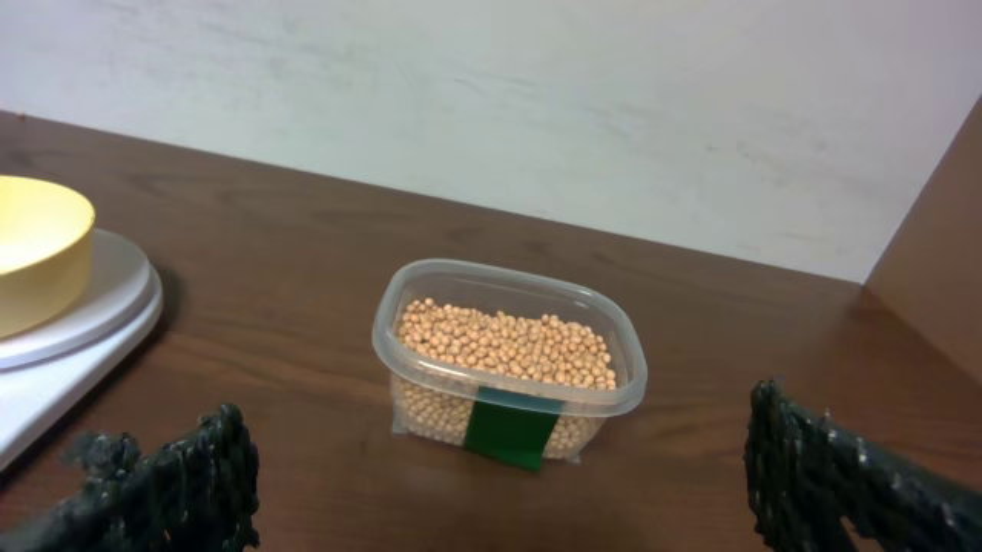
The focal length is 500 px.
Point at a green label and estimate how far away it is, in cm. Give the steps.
Position in the image: (510, 430)
Opposite edges: (471, 414), (548, 436)
Apparent span = √((548 − 471)² + (436 − 414)²) = 80 px
Actual span ≈ 4.4 cm
Depth = focal length × actual span / apparent span = 500 × 4.4 / 80 = 27.5 cm
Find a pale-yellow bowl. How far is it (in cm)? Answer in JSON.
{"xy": [46, 212], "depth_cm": 30.1}
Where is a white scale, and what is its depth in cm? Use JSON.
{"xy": [59, 354], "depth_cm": 26.8}
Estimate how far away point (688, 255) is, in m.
0.63
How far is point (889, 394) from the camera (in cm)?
44.8
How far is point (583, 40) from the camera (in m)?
0.54
